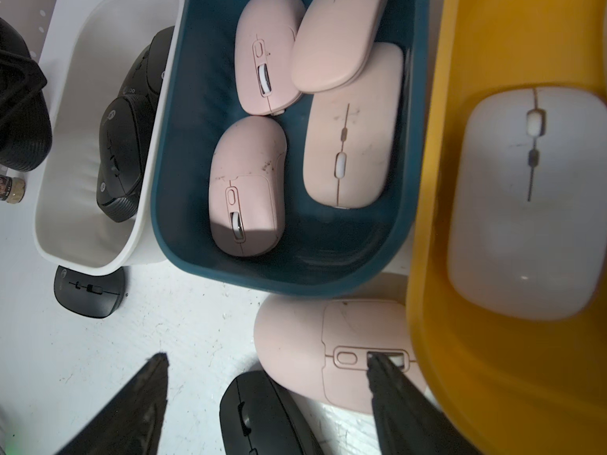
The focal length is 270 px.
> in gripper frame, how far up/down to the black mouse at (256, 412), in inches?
3.8 down
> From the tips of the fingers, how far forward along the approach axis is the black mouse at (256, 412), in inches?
1.5
